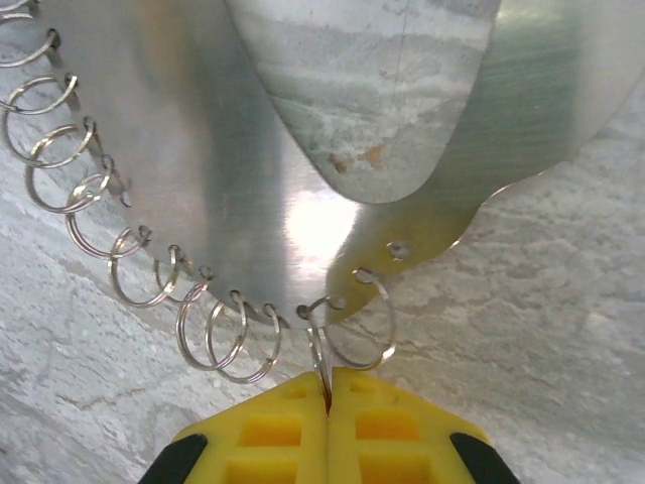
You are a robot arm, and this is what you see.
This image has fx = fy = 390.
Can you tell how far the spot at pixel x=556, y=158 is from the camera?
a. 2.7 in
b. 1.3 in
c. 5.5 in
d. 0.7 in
a
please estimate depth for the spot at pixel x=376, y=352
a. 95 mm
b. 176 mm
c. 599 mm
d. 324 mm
a
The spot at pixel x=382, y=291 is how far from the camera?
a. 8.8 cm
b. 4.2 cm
a
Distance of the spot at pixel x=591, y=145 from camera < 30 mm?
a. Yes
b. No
b
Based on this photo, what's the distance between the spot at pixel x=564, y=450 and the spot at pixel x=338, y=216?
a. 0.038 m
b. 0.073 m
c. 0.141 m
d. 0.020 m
b
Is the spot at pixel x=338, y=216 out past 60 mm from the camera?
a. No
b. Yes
b
